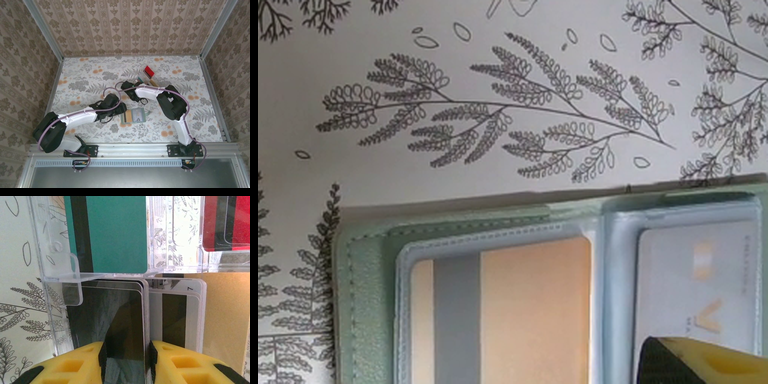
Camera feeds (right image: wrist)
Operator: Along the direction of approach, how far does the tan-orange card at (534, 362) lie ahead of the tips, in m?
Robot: 0.042 m
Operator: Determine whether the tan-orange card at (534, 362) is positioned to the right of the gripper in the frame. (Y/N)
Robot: Y
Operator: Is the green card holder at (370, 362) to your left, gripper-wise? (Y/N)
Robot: Y
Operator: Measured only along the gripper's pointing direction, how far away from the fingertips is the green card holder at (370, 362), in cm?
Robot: 2.9 cm
